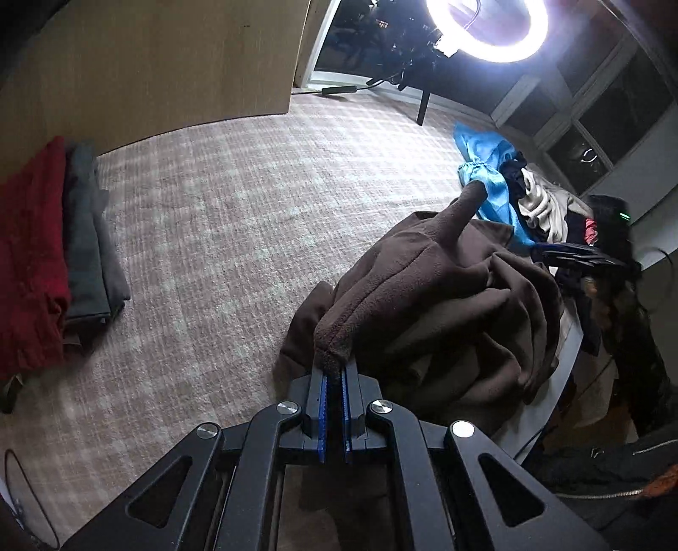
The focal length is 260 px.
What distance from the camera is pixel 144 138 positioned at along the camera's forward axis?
0.253m

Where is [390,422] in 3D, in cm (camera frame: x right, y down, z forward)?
(1.6, 4.0, 6.8)

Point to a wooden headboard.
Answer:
(148, 63)

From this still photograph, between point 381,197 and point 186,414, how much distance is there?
322 millimetres

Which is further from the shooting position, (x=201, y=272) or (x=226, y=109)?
(x=226, y=109)

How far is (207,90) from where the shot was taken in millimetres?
260

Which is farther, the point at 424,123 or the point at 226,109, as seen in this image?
the point at 424,123

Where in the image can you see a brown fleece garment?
(440, 296)

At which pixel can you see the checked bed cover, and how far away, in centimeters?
(237,221), 24.6 centimeters

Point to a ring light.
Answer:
[487,30]

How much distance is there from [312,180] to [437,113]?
0.514m

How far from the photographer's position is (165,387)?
0.167 metres

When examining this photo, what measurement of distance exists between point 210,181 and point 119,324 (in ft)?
0.600

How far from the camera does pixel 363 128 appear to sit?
38.8cm

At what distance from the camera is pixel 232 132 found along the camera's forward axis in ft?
0.979

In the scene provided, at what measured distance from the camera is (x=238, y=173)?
27.1 centimetres

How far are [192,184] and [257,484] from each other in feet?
0.974

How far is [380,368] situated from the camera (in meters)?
0.125

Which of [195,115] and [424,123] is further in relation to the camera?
[424,123]

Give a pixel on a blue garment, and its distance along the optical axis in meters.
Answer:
[487,169], 0.441 meters

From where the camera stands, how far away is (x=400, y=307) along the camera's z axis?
0.370 feet

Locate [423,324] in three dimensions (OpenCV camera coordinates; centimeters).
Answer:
(4.5, 2.0, 12.7)
